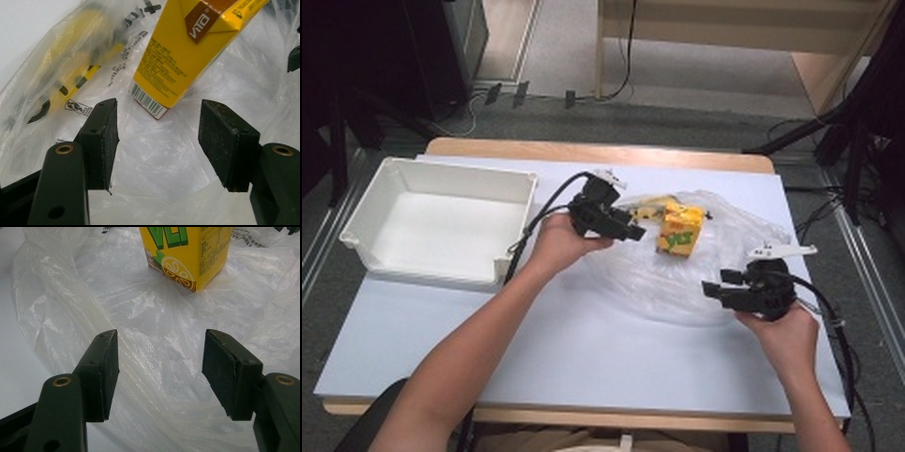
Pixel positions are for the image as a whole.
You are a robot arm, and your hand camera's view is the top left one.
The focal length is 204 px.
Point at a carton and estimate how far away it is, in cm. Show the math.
Position in the image: (184, 52)
Edge pixels: (161, 14), (213, 60)
Apparent size = √((213 − 161)² + (60 − 14)²) = 69 px
Real size ≈ 4.0 cm
Distance from the camera = focal length × real size / apparent size = 204 × 4.0 / 69 = 11.8 cm
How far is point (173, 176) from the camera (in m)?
0.167
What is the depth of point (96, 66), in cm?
18.5
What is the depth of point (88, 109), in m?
0.174
